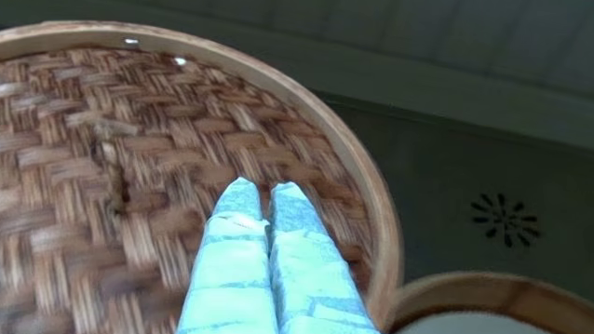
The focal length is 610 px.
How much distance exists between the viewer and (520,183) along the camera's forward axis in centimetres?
71.2

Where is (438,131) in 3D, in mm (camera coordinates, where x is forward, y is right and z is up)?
(742, 161, 39)

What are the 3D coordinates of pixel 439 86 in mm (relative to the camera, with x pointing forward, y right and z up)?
(781, 169, 95)

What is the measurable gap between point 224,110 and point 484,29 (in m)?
0.500

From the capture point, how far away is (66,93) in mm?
310

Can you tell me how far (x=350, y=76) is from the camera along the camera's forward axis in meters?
0.761

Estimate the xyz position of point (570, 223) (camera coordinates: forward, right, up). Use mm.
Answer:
(685, 287, -63)

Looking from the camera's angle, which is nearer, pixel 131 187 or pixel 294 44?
pixel 131 187

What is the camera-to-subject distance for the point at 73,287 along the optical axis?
23.0cm

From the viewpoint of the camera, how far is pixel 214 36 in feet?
2.514

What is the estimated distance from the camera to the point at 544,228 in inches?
26.51

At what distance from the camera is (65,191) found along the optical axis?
0.263m

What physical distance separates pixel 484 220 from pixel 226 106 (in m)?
0.412

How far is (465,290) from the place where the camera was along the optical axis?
1.511ft

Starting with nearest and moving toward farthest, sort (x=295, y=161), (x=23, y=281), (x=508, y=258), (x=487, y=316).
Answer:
1. (x=23, y=281)
2. (x=295, y=161)
3. (x=487, y=316)
4. (x=508, y=258)

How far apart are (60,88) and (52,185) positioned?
7.1cm

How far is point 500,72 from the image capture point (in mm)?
787

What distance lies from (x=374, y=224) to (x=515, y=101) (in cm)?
55.4

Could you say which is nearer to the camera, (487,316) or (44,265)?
(44,265)

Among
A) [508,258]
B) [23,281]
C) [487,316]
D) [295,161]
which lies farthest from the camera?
[508,258]

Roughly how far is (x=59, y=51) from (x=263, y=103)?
12.1 cm

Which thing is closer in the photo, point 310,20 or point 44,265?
point 44,265

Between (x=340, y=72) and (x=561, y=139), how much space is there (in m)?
0.270
